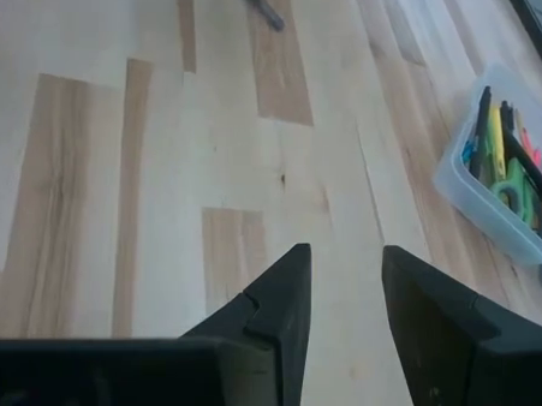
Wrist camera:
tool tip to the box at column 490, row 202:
25 cm.
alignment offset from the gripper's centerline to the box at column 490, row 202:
Right 14 cm, then down 6 cm.
